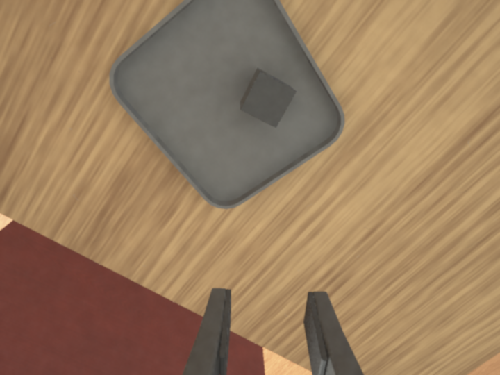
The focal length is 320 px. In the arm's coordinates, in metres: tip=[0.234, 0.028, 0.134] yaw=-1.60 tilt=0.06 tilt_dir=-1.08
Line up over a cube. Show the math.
Cube: pixel (267, 98)
Going straight down, the gripper lands at: (251, 165)
Gap right in the image ≈ 0.008 m
Gap up in the image ≈ 0.064 m
Image right, in the arm's axes = (cos(yaw), sin(yaw)) = (cos(-1.60), sin(-1.60)) = (-0.029, -1.000)
Image up, in the arm's axes = (-sin(yaw), cos(yaw)) = (1.000, -0.029)
Move = gap right · image right + gap up · image up = 0.008 · (-0.029, -1.000) + 0.064 · (1.000, -0.029) = (0.064, -0.010) m
New position = tip + move = (0.234, 0.028) + (0.064, -0.010) = (0.298, 0.018) m
Length of the move = √(0.064² + (-0.010)²) = 0.065 m
Lined up to begin with (within 0.02 m)? 0.065 ≥ 0.02, so no
